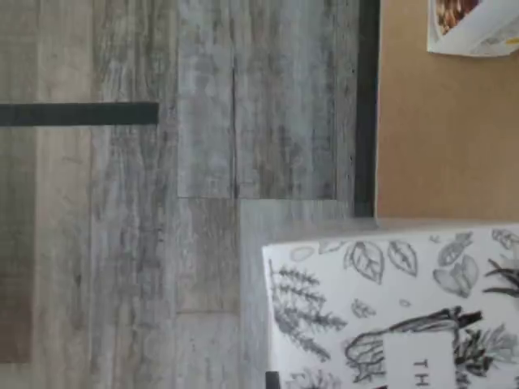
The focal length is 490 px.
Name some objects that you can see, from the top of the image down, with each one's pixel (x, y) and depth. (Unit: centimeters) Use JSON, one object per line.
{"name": "white food box", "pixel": [466, 27], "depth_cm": 28.9}
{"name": "black tape strip", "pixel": [53, 114], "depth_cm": 41.5}
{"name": "brown cardboard box", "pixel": [448, 126], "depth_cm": 33.8}
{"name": "black tape strip", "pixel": [364, 208], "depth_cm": 41.0}

